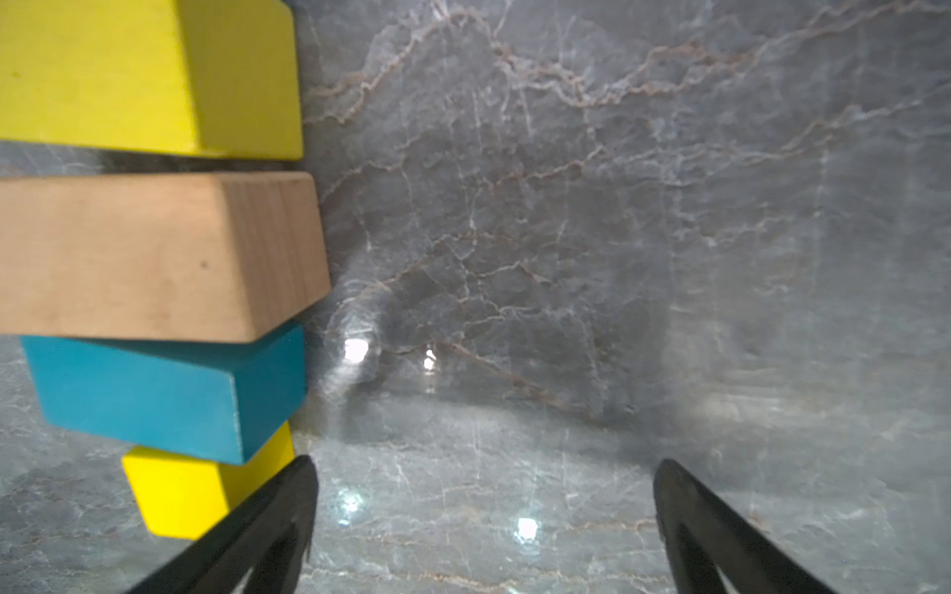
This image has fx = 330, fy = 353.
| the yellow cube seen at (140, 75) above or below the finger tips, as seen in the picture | Above |
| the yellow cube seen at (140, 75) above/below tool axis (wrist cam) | Up 0.092 m |
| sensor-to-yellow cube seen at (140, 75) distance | 0.051 m |
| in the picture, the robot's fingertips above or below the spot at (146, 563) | Above |
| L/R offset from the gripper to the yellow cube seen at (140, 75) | Left 0.053 m |
